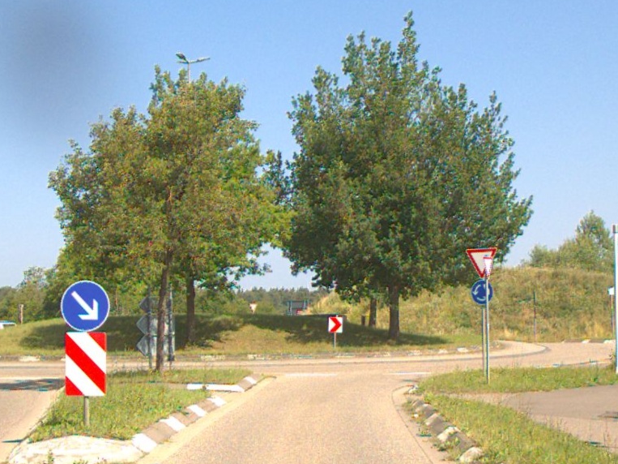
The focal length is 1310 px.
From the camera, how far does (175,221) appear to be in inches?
1172

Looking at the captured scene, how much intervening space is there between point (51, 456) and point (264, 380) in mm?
19685

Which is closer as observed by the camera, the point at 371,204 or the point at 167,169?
the point at 167,169

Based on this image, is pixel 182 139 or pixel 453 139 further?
pixel 453 139

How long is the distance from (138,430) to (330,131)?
116ft

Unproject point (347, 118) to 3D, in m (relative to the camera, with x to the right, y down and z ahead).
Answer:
(1.42, -4.00, 49.15)

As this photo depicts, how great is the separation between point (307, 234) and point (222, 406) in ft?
80.3

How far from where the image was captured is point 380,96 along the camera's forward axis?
48828mm

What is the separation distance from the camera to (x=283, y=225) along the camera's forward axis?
45.4m

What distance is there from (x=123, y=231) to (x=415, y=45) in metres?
24.3

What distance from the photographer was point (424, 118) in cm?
4736

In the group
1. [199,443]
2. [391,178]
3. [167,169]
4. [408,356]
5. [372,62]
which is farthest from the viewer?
[372,62]

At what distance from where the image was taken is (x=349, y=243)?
46322 millimetres

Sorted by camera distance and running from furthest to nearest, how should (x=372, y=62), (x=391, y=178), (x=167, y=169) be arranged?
1. (x=372, y=62)
2. (x=391, y=178)
3. (x=167, y=169)

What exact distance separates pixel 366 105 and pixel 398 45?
3857mm

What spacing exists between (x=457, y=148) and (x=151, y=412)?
3101 centimetres

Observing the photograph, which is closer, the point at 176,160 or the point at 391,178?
the point at 176,160

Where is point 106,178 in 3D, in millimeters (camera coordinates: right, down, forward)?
(-4455, -1118, 28768)

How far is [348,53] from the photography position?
5167 centimetres

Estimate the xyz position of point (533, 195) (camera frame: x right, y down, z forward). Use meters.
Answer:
(8.49, -1.28, 49.91)

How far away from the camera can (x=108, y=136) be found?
97.5ft

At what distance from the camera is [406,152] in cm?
5104

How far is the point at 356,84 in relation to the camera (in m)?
50.6
